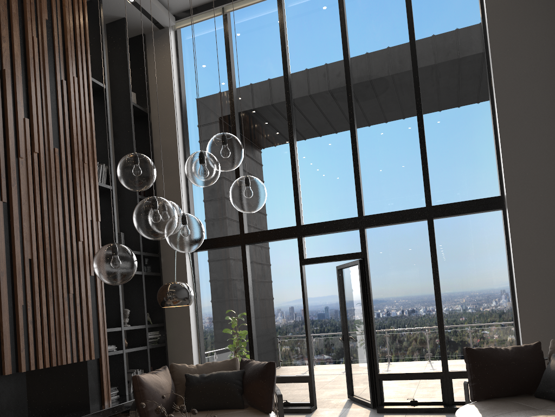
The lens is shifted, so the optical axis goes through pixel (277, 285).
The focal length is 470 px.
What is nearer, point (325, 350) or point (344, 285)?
point (344, 285)

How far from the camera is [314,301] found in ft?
80.5

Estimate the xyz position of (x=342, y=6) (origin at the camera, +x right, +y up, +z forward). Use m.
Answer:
(0.87, 3.73, 6.35)

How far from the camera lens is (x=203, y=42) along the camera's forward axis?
721 cm

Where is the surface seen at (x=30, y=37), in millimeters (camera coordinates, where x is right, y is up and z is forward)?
(-2562, 2571, 4924)

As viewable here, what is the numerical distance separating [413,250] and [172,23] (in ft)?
15.9

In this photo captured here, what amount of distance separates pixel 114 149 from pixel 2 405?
3.80m

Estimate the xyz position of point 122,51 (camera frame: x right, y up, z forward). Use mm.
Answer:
(-2231, 3356, 6816)

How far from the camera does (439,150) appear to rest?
236 inches

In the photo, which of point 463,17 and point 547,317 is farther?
point 463,17

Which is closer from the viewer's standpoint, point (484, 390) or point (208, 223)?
point (484, 390)

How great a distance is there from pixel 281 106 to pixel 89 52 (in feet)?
8.38

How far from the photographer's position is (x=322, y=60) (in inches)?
258

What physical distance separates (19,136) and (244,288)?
11.1ft

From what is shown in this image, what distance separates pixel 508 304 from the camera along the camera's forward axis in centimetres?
568

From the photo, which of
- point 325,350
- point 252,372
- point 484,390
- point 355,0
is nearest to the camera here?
point 484,390

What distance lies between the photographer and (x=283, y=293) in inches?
263

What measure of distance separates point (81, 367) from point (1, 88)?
2.93 meters

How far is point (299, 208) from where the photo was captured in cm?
652

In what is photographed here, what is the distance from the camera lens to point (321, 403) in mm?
6813

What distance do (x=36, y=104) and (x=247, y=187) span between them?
3.37 m

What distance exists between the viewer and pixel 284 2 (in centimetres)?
676

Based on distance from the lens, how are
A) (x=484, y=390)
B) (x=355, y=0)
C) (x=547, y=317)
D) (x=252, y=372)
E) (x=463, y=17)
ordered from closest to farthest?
1. (x=484, y=390)
2. (x=252, y=372)
3. (x=547, y=317)
4. (x=463, y=17)
5. (x=355, y=0)
